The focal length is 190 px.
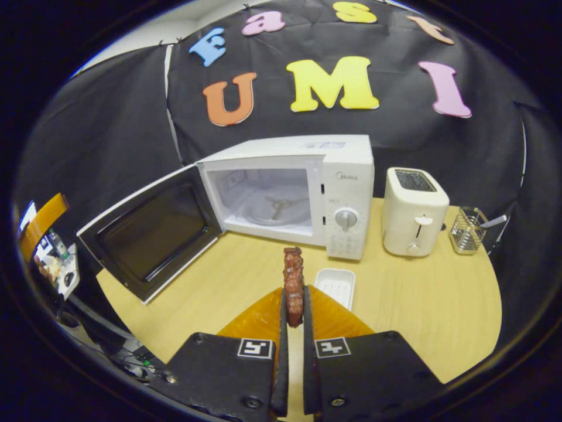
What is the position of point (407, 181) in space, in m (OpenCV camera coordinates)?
(0.303, -0.083, 0.375)

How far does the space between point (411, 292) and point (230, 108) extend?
3.342 feet

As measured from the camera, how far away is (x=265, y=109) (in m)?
0.71

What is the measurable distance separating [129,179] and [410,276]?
50.68 inches

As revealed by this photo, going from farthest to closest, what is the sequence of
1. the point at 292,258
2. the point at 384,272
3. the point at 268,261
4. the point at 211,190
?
the point at 211,190
the point at 268,261
the point at 384,272
the point at 292,258

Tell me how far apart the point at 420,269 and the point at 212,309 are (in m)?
0.46

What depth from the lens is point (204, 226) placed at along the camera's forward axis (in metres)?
0.52

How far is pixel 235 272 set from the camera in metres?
0.42

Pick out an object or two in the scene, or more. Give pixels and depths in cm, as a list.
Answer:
- microwave (285,187): 70.7 cm
- wooden table (426,305): 23.3 cm
- food (293,284): 12.7 cm

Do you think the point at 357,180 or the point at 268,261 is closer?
the point at 357,180

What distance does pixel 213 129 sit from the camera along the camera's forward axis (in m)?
0.85

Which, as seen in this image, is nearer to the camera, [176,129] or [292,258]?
[292,258]

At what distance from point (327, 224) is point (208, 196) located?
0.34m

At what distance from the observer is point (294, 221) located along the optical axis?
1.628 ft

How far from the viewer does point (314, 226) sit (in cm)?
41.7

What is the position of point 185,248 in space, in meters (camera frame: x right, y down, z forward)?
(-0.261, 0.114, 0.454)

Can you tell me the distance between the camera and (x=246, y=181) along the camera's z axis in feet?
2.19

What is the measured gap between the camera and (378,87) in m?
0.48
